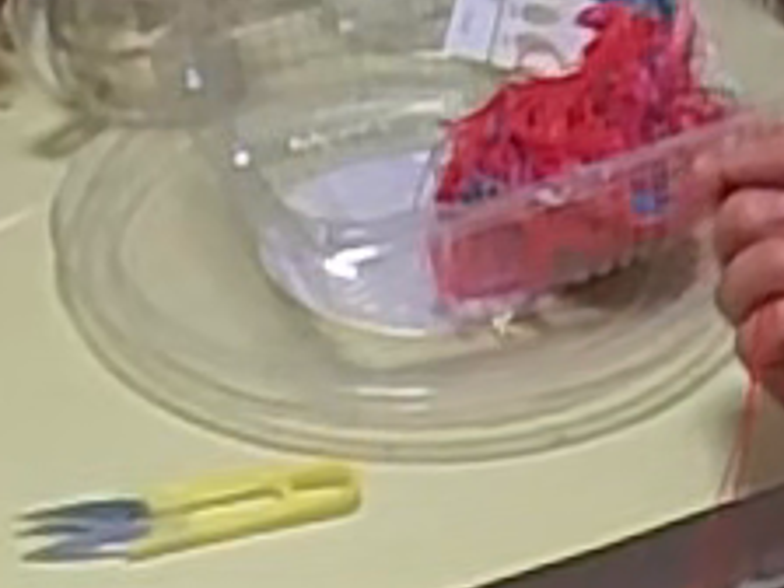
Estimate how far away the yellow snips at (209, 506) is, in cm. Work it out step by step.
Edges: (19, 545), (362, 486)
Physical size ~ 9.9 cm
Size in the image = sqrt((362 - 19)**2 + (545 - 486)**2) = 348 px
Focal length ~ 2130 px
Depth = focal length * physical size / size in the image = 2130 * 9.9 / 348 = 60.6 cm
